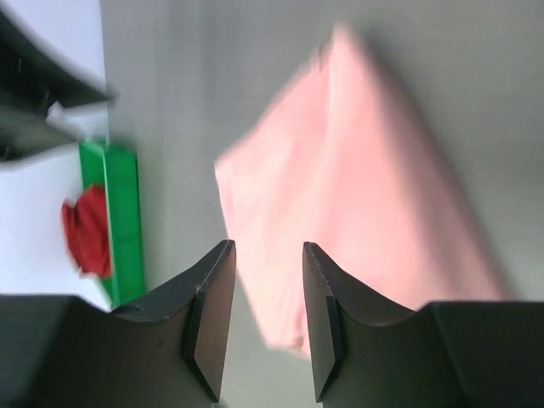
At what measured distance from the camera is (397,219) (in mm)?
203

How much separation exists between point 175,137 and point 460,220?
0.41m

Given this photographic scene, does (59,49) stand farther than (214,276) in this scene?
Yes

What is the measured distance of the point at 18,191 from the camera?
2.515 ft

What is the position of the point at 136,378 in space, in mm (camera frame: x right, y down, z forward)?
(-20, 26, 51)

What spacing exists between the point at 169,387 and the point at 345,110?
0.20 metres

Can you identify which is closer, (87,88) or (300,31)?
(300,31)

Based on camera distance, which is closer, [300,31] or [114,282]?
[300,31]

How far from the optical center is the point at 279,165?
26.3 centimetres

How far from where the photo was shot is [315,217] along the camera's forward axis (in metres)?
0.25

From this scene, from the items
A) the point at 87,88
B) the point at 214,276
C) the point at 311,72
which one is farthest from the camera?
the point at 87,88

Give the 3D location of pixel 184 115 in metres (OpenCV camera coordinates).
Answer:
(-0.121, -0.123, 0.471)

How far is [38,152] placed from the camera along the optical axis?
0.922 feet

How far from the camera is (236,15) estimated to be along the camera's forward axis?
340mm

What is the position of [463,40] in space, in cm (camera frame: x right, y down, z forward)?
(10.5, -8.9, 18.4)

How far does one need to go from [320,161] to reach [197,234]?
0.31m

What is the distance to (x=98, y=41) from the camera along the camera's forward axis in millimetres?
759

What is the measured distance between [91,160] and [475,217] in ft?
2.75

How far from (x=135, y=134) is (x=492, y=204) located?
0.62 m

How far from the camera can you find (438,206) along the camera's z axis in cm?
20.8

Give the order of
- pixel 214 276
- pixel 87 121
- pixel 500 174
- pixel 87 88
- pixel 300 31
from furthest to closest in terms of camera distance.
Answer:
pixel 87 121
pixel 87 88
pixel 300 31
pixel 500 174
pixel 214 276

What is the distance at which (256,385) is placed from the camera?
439 mm

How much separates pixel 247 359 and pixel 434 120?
37.6 cm
